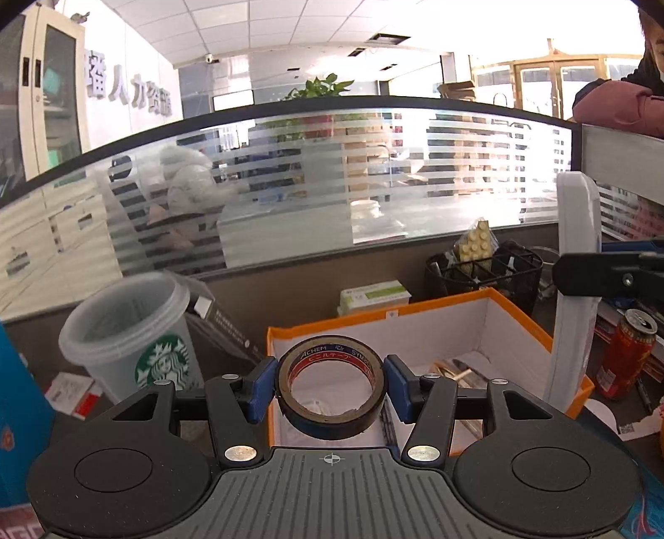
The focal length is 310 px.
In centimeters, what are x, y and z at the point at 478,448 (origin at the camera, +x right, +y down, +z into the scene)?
(3.3, 3.9, 5.5)

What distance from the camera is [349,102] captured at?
0.376m

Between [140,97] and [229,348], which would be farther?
[140,97]

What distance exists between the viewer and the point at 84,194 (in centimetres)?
33.4

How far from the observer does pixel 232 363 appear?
1.440ft

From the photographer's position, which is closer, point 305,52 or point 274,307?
point 274,307

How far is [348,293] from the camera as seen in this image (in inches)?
18.26

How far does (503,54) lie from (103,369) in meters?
5.716

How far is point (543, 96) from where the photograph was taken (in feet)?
10.766

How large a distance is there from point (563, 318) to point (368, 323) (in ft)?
0.820

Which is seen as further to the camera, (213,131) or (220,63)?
(220,63)

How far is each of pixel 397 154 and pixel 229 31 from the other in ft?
12.930

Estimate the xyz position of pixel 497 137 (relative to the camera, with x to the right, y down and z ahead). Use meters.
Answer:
(0.276, -0.225, 0.438)

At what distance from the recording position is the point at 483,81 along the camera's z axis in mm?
4076

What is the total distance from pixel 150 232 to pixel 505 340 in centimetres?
49.6

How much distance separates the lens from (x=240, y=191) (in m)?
0.395

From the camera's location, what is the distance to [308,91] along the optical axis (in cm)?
113.7

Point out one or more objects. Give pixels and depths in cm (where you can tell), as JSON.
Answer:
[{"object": "dark carton", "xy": [224, 328], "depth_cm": 34.6}, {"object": "orange box", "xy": [517, 314], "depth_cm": 31.9}, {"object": "red can", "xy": [630, 353]}]
